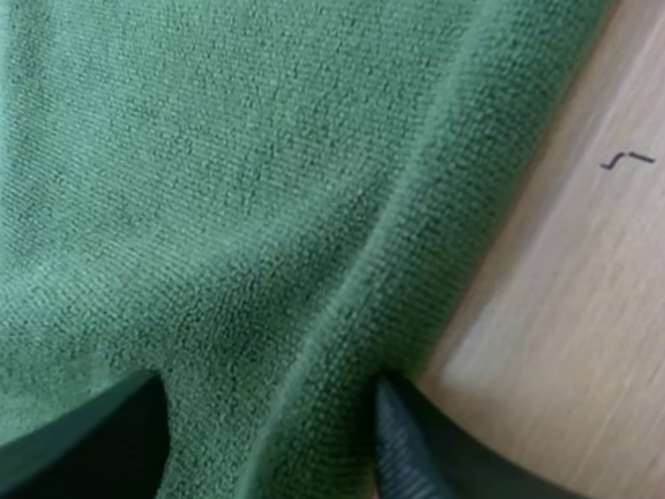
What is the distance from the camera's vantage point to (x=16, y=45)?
228 millimetres

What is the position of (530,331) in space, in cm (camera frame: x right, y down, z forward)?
(4.2, 1.7, 11.1)

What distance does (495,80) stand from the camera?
0.386 ft

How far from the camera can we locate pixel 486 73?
119 millimetres

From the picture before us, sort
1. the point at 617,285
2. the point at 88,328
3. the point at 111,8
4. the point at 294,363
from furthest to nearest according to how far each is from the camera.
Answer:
the point at 111,8 > the point at 88,328 > the point at 294,363 > the point at 617,285

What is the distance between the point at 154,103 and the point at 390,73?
0.09 m

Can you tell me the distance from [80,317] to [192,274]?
0.169 feet

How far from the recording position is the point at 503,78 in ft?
0.38

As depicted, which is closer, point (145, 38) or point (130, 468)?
point (130, 468)

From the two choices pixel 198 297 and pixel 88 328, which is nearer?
pixel 198 297

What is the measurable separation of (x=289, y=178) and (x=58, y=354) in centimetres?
10.4

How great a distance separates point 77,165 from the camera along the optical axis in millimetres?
194

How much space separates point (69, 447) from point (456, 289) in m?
0.08

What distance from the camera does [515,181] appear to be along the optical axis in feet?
0.39

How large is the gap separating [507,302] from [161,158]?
120 mm

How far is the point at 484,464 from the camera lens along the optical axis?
0.08m

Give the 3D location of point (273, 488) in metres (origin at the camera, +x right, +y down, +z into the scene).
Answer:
(-0.014, 0.058, 0.126)

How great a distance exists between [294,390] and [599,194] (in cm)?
8.2

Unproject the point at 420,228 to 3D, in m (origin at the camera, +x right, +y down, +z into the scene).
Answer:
(0.020, -0.005, 0.119)

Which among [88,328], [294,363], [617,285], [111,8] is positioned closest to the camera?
[617,285]

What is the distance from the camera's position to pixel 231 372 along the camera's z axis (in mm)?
144

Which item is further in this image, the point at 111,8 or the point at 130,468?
the point at 111,8

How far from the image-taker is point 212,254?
0.15 meters
